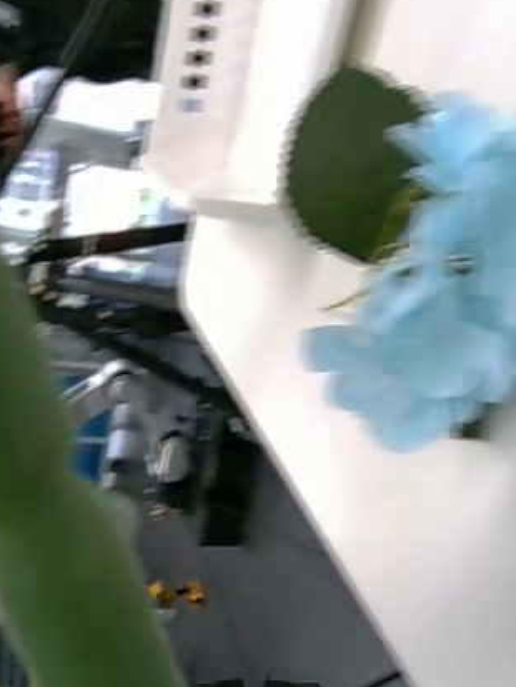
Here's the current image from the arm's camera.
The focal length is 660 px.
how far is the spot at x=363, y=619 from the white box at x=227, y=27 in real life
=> Approximately 158.4 cm.
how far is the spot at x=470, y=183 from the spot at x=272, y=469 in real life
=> Approximately 224.3 cm.
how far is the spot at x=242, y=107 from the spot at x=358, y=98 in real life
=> Approximately 45.2 cm.
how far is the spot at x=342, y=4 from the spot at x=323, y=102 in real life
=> Approximately 21.2 cm.
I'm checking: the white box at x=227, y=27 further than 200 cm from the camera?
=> no
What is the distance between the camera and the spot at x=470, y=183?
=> I'd say 28.4 cm.
